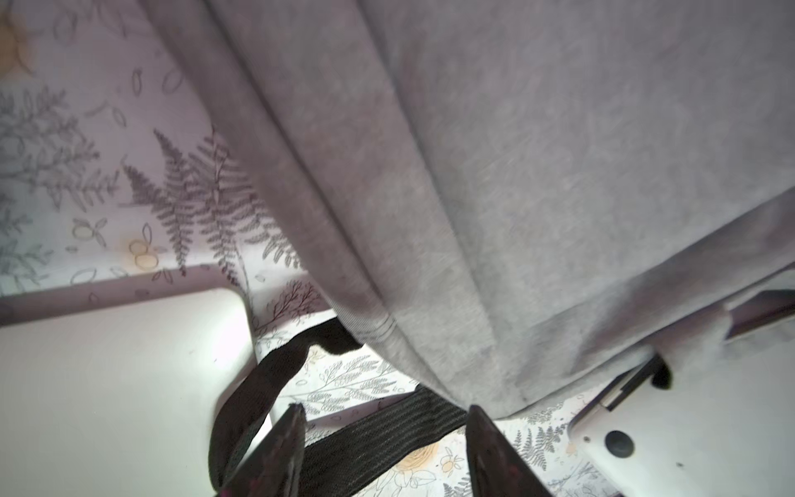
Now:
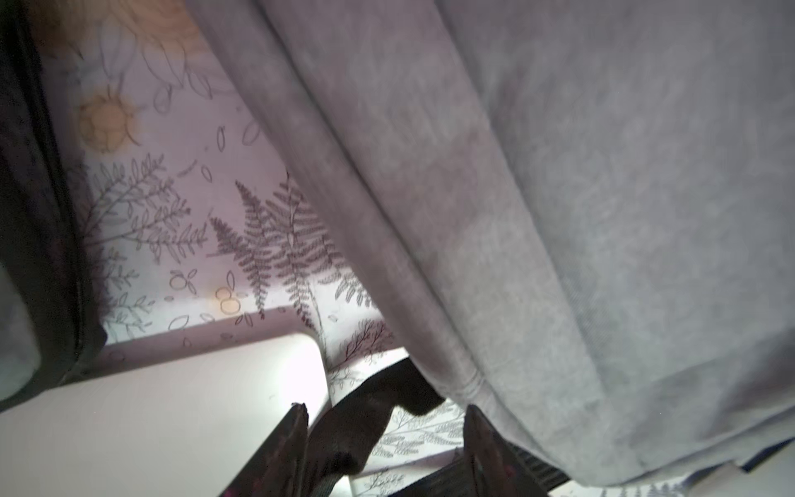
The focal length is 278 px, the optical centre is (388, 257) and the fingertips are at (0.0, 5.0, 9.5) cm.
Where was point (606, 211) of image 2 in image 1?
[486, 176]
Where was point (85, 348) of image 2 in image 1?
out of view
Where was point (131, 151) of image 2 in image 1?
[23, 80]
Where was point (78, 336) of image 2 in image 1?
out of view
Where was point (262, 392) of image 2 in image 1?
[182, 347]
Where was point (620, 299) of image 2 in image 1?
[501, 254]
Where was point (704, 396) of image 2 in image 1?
[569, 341]
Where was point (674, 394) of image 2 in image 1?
[547, 340]
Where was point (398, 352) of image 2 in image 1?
[327, 313]
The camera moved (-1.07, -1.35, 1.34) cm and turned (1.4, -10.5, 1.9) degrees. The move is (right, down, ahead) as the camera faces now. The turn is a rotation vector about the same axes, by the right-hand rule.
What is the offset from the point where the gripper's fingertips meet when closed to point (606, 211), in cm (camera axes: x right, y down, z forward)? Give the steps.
In image 1: (486, 176)
Lens distortion: small
Without the rotation = (486, 176) rotated by (-1.4, 10.5, -1.9) degrees = (544, 172)
Parallax in x = 544 - 606 = -62 px
Pixels from centre = 544 - 388 = 156 px
Depth = (focal length × move right - pixels from centre × move ahead) / parallax = (278 × (-1.07) - 156 × 1.34) / (-62) = (-297.46 - 209.04) / (-62) = -506.5 / (-62) = 8.2 cm
Right of the camera = (x - centre x) × depth / focal length = (606 - 388) × 8.2 / 278 = 6.4 cm
Down from the camera = (y - centre y) × depth / focal length = (211 - 257) × 8.2 / 278 = -1.4 cm
Offset = (right, down, depth) - fingertips = (6.4, -1.4, 8.2) - (0.0, 5.0, 9.5) = (6.4, -6.4, -1.3) cm
Is that point where the fingertips would close? no
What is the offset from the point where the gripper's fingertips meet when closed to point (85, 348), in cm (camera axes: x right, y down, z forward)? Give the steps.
In image 1: out of view, so can't triangulate
Estimated depth ≈ 10.7 cm
Right of the camera ≈ -11.7 cm
Down from the camera ≈ 3.3 cm
Offset = (right, down, depth) - fingertips = (-11.7, 3.3, 10.7) - (0.0, 5.0, 9.5) = (-11.7, -1.7, 1.2) cm
Is that point where the fingertips would close? no
